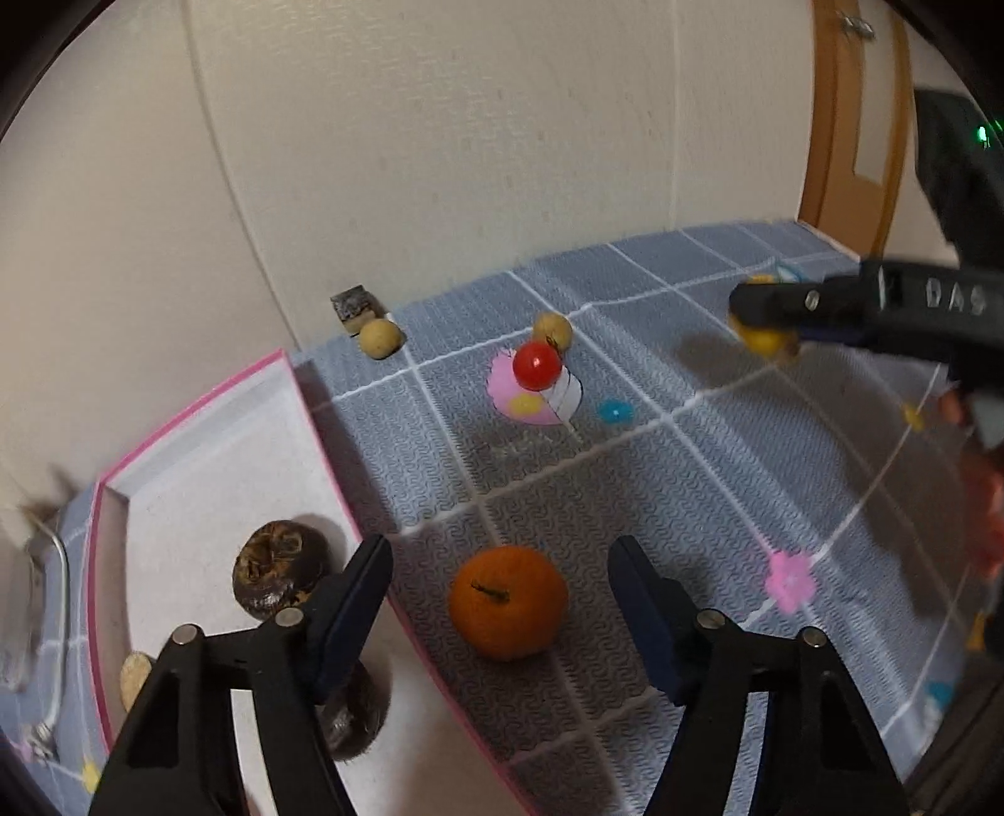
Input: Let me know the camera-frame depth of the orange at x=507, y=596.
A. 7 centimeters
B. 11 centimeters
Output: B
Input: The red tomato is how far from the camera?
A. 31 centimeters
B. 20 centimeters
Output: B
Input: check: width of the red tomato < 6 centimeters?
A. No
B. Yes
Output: B
